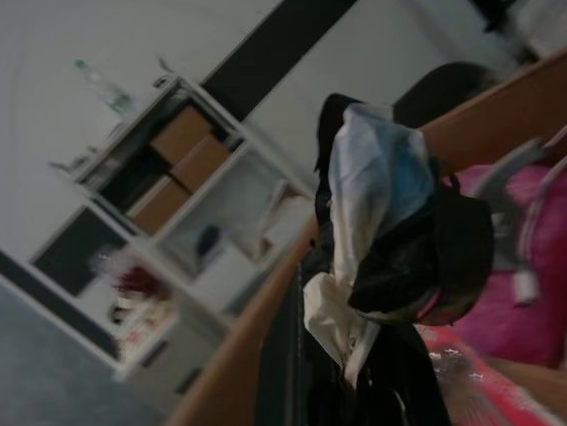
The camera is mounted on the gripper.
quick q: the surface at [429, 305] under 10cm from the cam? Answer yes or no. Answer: yes
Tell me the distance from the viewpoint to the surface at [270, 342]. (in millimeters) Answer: Maybe 75mm.
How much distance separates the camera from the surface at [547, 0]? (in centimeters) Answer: I'd estimate 91.4cm.
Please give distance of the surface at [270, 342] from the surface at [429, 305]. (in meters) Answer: ~0.029m
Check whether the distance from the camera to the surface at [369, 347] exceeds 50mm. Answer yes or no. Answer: yes
